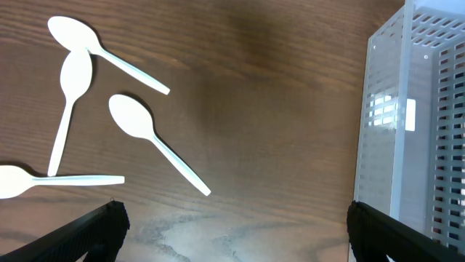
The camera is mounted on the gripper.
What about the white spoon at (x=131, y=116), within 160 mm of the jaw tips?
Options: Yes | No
No
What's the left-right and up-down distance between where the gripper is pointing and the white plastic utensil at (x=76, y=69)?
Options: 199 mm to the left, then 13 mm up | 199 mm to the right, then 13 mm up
199 mm to the left, then 13 mm up
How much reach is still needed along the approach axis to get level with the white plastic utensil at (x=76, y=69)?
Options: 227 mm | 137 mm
227 mm
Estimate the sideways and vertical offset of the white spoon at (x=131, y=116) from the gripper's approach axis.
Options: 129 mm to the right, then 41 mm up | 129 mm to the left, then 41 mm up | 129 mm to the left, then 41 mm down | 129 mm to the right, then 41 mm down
129 mm to the left, then 41 mm down
